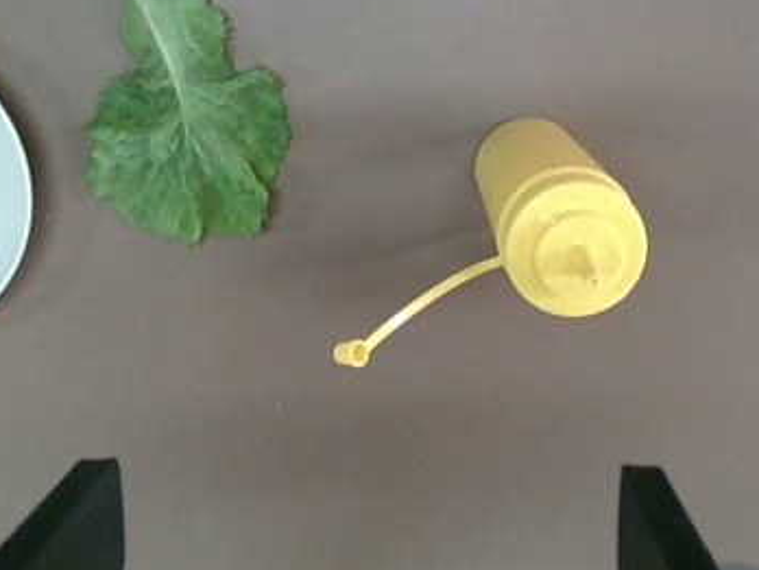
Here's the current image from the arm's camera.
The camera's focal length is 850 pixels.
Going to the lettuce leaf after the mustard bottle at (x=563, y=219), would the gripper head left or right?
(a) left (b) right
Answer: a
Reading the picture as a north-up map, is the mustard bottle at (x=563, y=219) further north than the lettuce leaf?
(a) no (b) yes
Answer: a
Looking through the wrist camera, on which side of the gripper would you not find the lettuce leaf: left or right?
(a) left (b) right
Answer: b
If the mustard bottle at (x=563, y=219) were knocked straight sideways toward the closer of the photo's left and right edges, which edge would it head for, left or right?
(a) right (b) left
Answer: a
